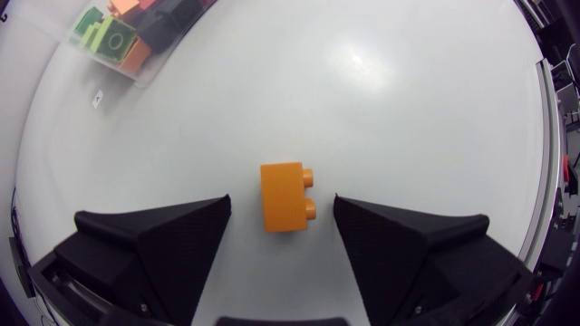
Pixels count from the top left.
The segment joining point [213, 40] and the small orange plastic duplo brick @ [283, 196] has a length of 0.132 meters.
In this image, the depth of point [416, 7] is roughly 0.137 meters.
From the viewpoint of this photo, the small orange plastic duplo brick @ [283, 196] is 0.091 meters away.
